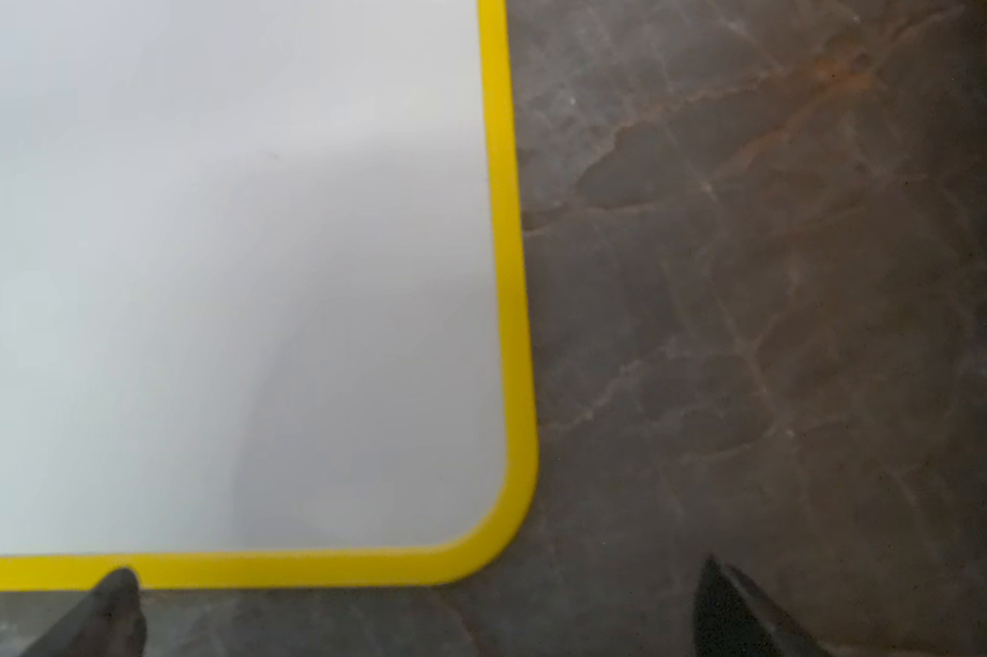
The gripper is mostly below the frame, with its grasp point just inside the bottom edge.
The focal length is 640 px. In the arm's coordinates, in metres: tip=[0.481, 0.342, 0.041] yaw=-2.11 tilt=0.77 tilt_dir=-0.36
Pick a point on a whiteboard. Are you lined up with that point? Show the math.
Whiteboard: at (9, 194)
Spot straight below the gripper: (437, 586)
Gap right in the image ≈ -0.094 m
Gap up in the image ≈ 0.072 m
Image right, in the arm's axes = (cos(yaw), sin(yaw)) = (cos(-2.11), sin(-2.11)) = (-0.513, -0.858)
Image up, in the arm's axes = (-sin(yaw), cos(yaw)) = (0.858, -0.513)
Move = gap right × image right + gap up × image up = -0.094 × (-0.513, -0.858) + 0.072 × (0.858, -0.513) = (0.110, 0.044) m
Goal = tip + move = (0.481, 0.342) + (0.110, 0.044) = (0.591, 0.386) m
Length of the move = √(0.110² + 0.044²) = 0.118 m
Lined up (within 0.02 m)? 0.118 ≥ 0.02, so no
